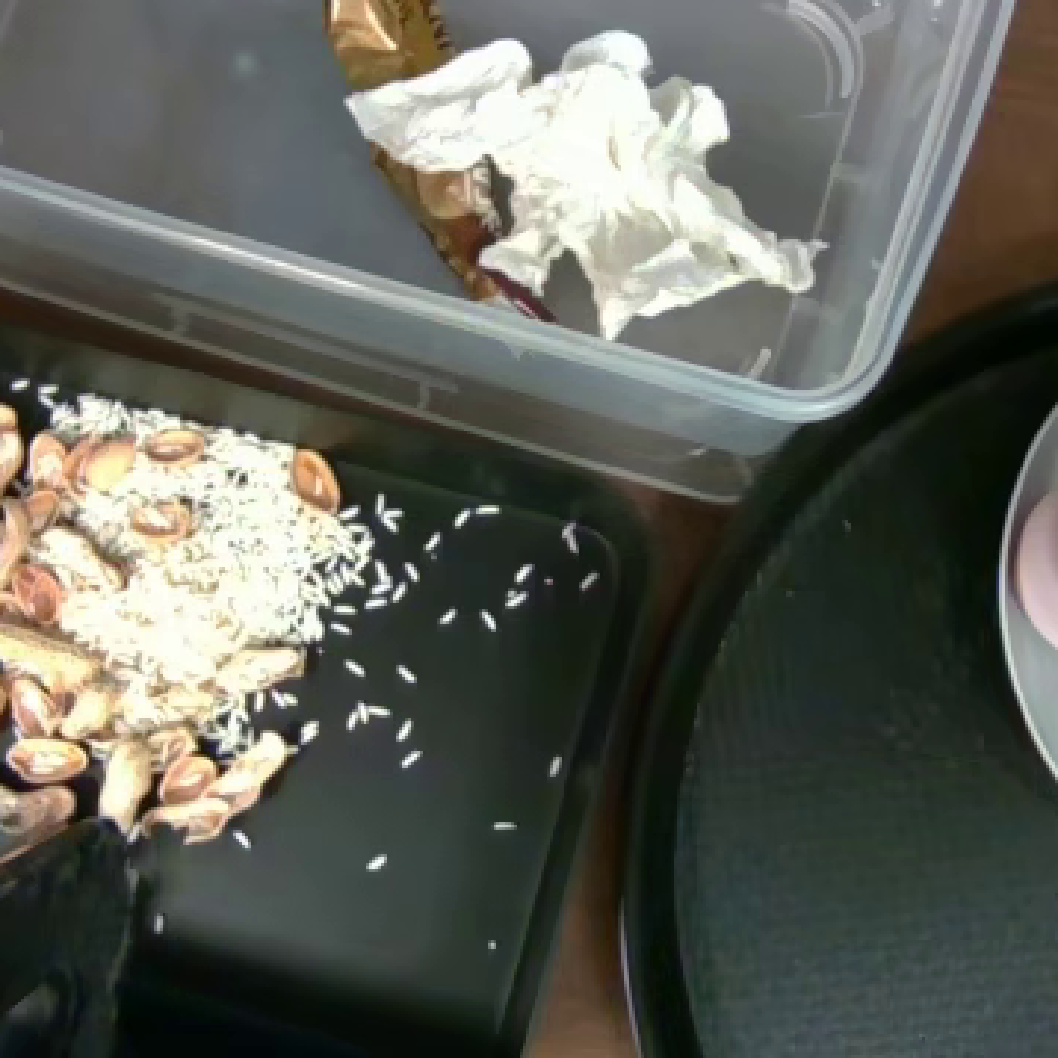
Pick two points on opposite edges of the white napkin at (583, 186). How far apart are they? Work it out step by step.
Actual size ≈ 8.0 cm
Edge pixels: (494, 268), (693, 87)
Size in pixels = sqrt((693 - 494)^2 + (268 - 87)^2) = 269 px
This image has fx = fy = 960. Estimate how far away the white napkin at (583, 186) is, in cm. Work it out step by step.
Depth = focal length * actual size / size in pixels = 960 * 8.0 / 269 = 28.6 cm
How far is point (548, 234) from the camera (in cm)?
27.1
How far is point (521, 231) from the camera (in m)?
0.275
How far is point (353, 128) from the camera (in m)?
0.319
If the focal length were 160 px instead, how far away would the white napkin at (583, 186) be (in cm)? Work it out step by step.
Depth = focal length * actual size / size in pixels = 160 * 8.0 / 269 = 4.8 cm
